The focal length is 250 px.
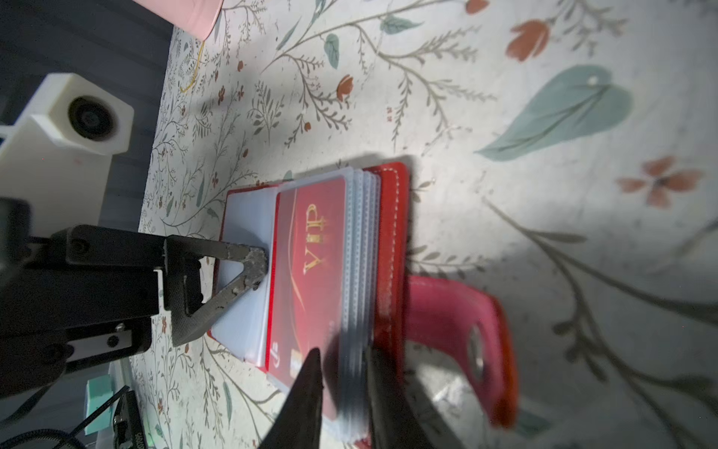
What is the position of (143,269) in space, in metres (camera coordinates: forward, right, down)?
(0.151, -0.123, 0.028)

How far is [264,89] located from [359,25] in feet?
0.29

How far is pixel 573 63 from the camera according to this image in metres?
0.07

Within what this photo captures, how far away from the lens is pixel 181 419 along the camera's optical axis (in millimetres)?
227

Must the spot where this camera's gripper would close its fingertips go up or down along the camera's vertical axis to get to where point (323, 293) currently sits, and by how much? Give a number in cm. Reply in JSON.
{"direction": "up", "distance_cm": 2.5}

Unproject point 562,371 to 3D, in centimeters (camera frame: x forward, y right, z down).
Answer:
(6.3, 5.4, 3.6)

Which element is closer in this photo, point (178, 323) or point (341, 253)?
point (341, 253)

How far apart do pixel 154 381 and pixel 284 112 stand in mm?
333

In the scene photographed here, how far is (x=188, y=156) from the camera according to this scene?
0.29 meters

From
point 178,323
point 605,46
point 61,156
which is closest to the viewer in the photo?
point 605,46

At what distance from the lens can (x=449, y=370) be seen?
8.1 cm

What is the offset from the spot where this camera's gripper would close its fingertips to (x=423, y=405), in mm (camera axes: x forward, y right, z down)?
(-10, 25, 8)

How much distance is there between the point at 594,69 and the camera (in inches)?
2.56

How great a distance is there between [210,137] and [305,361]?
0.24 metres

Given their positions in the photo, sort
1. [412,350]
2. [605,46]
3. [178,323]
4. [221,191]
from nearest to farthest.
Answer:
[605,46] < [412,350] < [178,323] < [221,191]

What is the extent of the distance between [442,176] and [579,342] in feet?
0.18

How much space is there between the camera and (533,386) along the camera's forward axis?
0.220ft

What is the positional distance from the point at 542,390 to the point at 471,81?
88 mm

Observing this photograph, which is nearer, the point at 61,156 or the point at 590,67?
the point at 590,67

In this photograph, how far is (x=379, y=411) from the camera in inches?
2.67

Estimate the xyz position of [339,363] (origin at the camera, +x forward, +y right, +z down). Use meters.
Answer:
(0.086, -0.003, 0.046)

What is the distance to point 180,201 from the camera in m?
0.30

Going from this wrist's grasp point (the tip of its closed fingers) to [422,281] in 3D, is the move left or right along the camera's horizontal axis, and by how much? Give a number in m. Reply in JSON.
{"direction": "right", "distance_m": 0.025}

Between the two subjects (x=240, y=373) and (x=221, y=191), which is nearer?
(x=240, y=373)

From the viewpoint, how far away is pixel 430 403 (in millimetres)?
84

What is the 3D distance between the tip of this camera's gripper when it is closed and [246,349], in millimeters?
70

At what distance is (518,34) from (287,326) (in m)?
0.13
